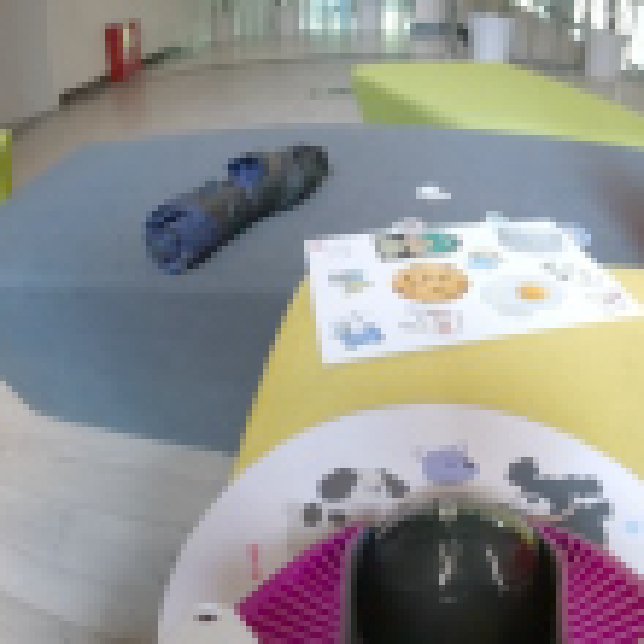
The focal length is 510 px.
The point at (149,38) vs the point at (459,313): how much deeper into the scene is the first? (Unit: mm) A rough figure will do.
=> 4641 mm, approximately.
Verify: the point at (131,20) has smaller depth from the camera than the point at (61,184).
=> no
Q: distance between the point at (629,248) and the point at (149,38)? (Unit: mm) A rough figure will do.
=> About 6006 mm.
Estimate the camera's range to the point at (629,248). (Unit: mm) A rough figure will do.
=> About 441 mm.
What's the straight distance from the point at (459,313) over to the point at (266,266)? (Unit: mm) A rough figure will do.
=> Around 215 mm.
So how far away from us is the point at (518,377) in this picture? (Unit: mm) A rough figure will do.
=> That's 271 mm.
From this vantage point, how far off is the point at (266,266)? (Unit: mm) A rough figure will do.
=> Close to 478 mm.
